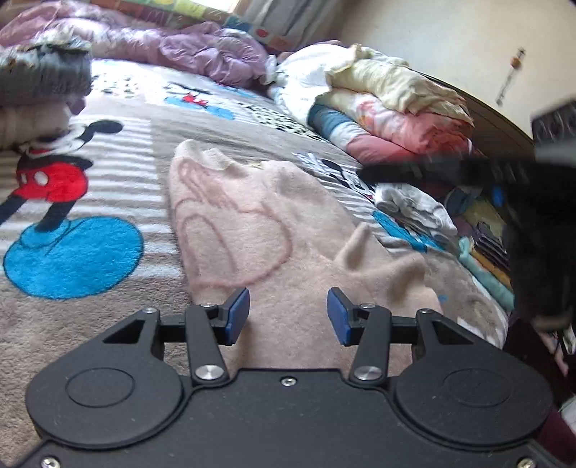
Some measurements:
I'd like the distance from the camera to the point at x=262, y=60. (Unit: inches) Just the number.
49.7
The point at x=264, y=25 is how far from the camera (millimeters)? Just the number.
1409
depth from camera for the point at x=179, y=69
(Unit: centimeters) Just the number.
104.1
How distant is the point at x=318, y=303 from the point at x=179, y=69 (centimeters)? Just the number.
130.8
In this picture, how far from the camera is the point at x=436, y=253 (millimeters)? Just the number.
490
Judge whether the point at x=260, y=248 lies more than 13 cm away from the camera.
yes
